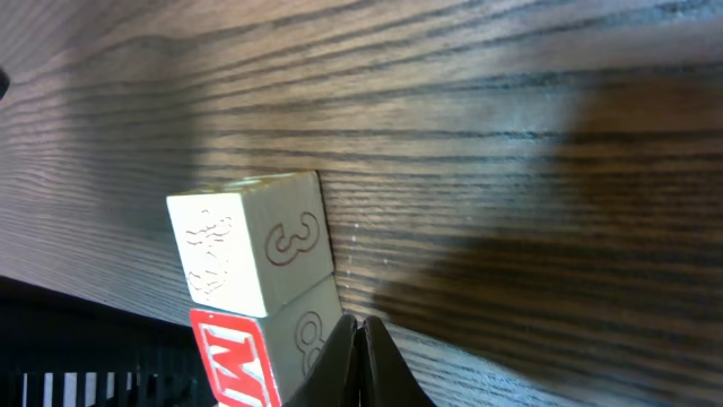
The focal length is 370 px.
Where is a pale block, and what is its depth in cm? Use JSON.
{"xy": [250, 222], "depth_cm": 8.2}
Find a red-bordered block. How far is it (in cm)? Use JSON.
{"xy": [229, 338], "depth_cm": 9.4}
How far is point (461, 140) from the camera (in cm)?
8.1
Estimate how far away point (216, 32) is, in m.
0.112
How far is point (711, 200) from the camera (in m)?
0.061
